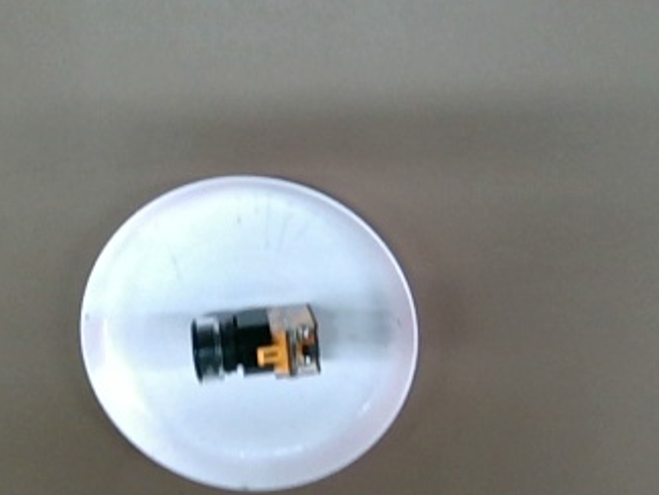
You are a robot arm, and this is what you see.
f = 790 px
Q1. depth from camera for the surface at (601, 339)
(in centimeters)
A1. About 44.6 cm.

Q2. Camera distance of the surface at (384, 388)? (in centimeters)
A2. About 44.4 cm.

Q3. What's the range from the camera to the surface at (147, 443)? (in centimeters)
A3. About 44.8 cm.

Q4. Is the gap between the camera and the surface at (611, 280) smaller than 80 cm?
A4. Yes.

Q5. What's the camera's distance to the surface at (445, 183)? (in centimeters)
A5. About 42.2 cm.

Q6. What depth would a depth sensor at the camera report for the surface at (443, 222)? (in centimeters)
A6. About 42.8 cm.

Q7. From the camera, how far is the surface at (246, 244)? (in centimeters)
A7. About 42.8 cm.

Q8. What's the as-the-crow-flies distance from the surface at (601, 339) to the surface at (443, 222)? (in centimeters)
A8. About 11.5 cm.

